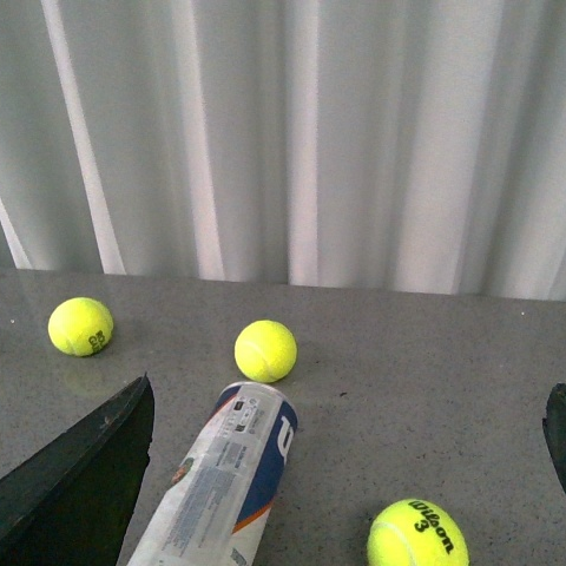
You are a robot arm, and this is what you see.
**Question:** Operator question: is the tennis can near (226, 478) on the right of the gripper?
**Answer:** No

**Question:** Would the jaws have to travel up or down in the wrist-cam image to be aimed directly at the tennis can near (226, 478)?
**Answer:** down

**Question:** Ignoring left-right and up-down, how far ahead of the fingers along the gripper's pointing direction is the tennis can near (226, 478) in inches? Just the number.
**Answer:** 5.3

